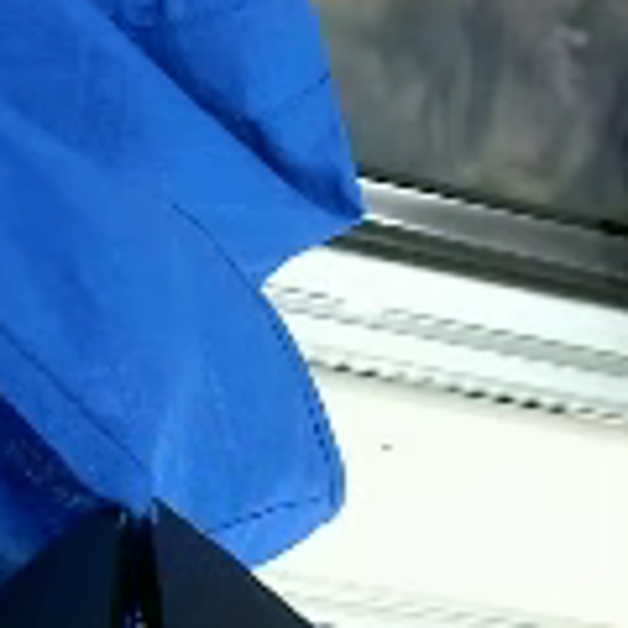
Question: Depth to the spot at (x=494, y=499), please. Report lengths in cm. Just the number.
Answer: 42.6

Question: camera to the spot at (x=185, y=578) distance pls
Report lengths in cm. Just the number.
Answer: 13.0

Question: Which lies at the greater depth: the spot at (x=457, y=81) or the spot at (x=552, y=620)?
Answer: spot at (x=552, y=620)

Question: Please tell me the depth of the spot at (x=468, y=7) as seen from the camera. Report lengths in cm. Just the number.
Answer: 35.0

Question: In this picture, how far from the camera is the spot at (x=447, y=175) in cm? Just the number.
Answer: 37.1

